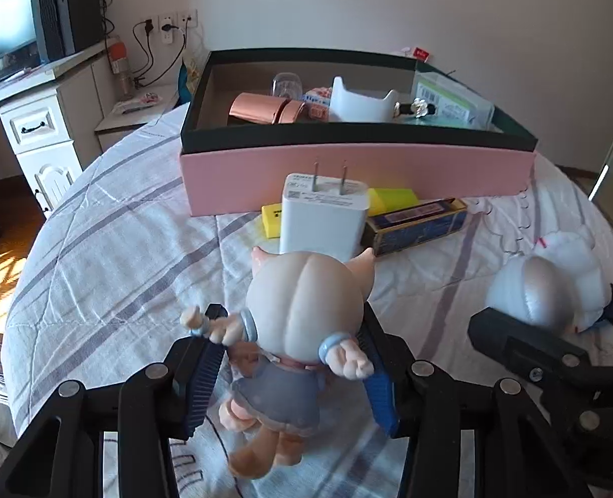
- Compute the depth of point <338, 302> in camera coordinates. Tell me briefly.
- The distance between the lens and point <338, 302> is 9.1 cm.
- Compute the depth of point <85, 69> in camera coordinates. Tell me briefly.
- The distance between the lens and point <85, 69> is 72.9 cm.
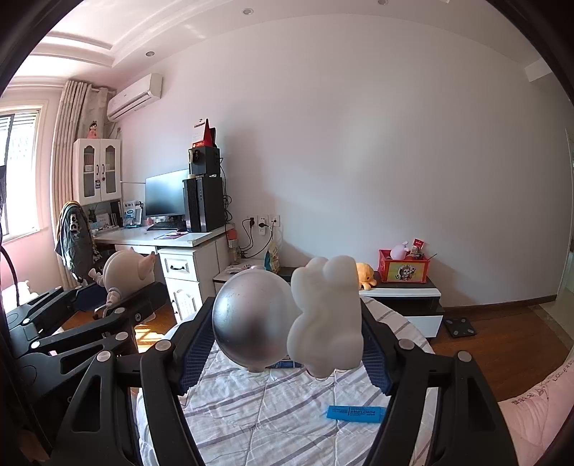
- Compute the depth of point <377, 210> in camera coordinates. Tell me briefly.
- The distance between the lens and point <377, 210> is 143.0 cm.
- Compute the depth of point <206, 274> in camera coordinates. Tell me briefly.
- The distance between the lens and point <206, 274> is 134.7 cm.
